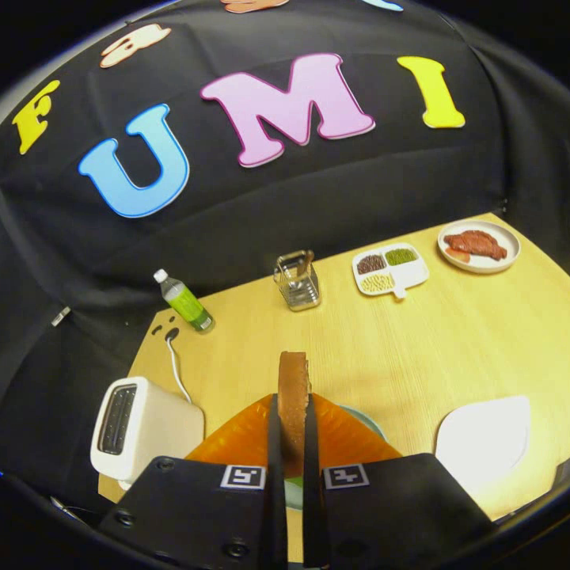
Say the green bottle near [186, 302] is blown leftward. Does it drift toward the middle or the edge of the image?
the edge
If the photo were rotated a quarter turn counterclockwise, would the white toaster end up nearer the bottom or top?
bottom
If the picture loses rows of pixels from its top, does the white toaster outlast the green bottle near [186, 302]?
yes
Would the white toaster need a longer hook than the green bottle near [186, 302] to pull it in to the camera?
no
